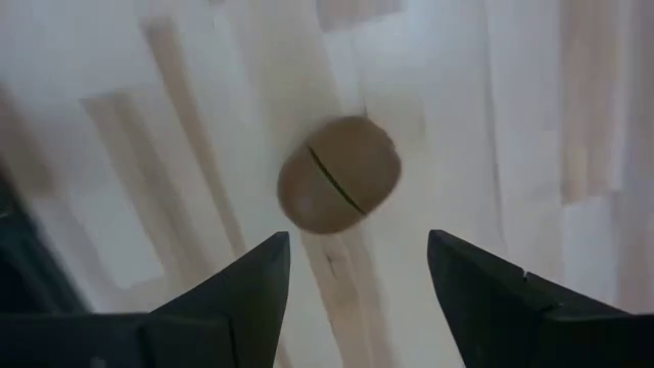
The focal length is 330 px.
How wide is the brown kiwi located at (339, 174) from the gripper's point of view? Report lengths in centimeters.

The estimated width of the brown kiwi located at (339, 174) is 6.4 cm.

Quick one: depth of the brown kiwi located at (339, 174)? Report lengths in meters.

Looking through the camera, the brown kiwi located at (339, 174) is about 0.153 m away.

